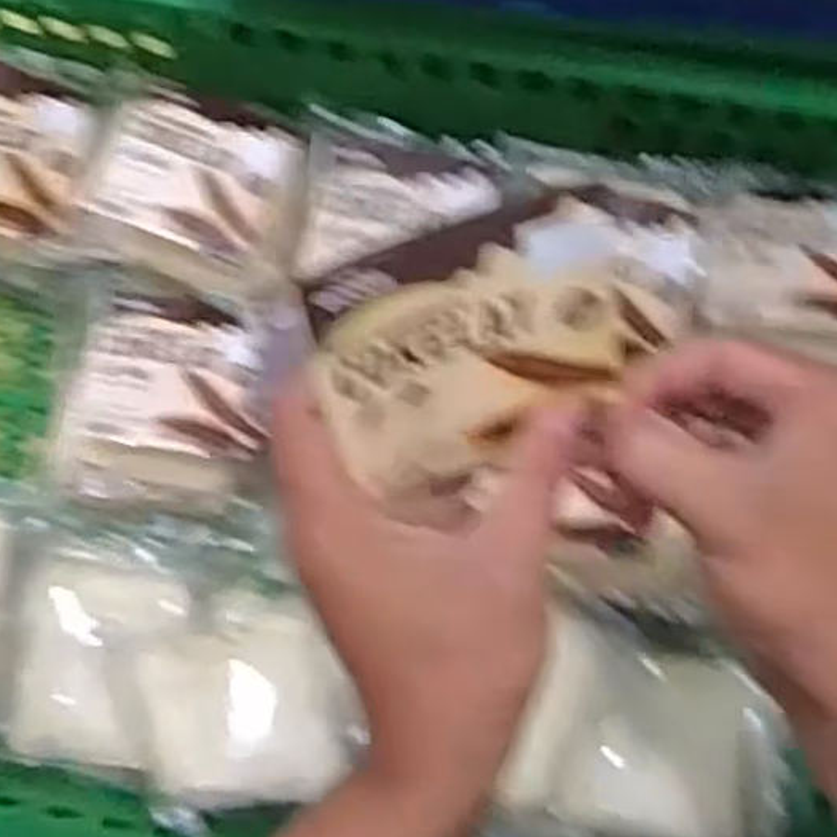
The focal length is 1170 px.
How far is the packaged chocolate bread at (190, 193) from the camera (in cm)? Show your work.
Edge pixels: (91, 160), (293, 230)
Actual size ≈ 11.4 cm
Apparent size = √((293 - 91)² + (230 - 160)²) = 214 px
Distance from the camera = focal length · actual size / apparent size = 1170 · 11.4 / 214 = 62.3 cm
